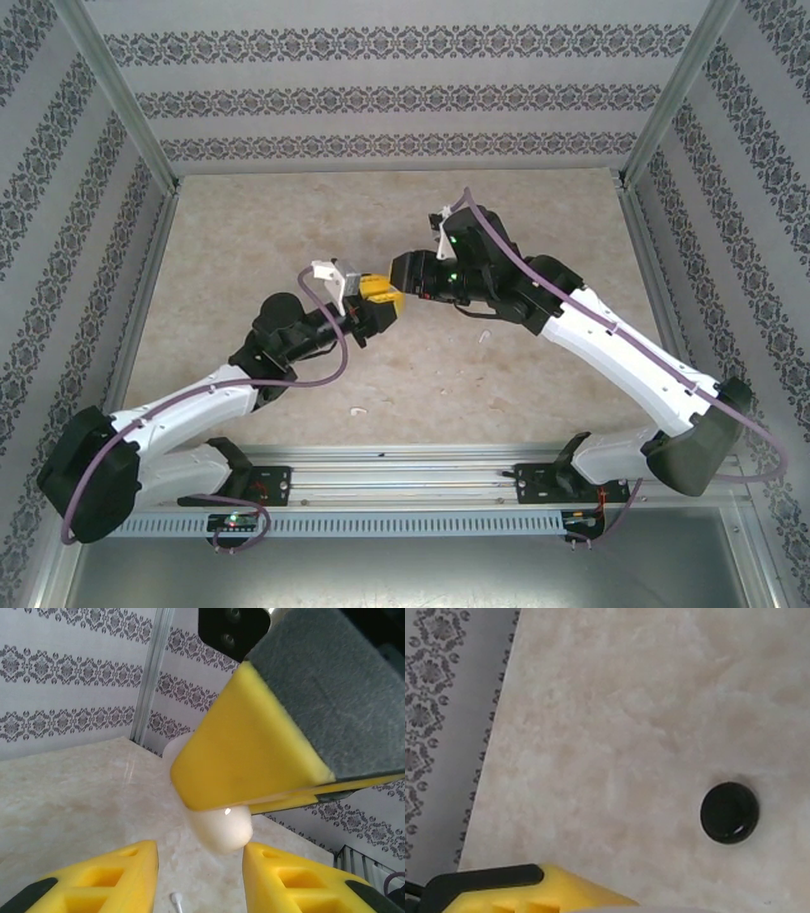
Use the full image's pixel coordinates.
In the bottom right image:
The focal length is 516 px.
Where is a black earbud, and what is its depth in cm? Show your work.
Position in the image: (729, 811)
Edge pixels: (720, 843), (739, 783)
Size in the image = √((739 − 720)² + (843 − 783)²) = 63 px
Actual size ≈ 4.9 cm
Depth = focal length × actual size ÷ size in the image = 516 × 4.9 ÷ 63 = 40.1 cm
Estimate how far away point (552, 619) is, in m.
0.636
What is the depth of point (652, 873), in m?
0.462
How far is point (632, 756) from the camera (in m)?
0.503
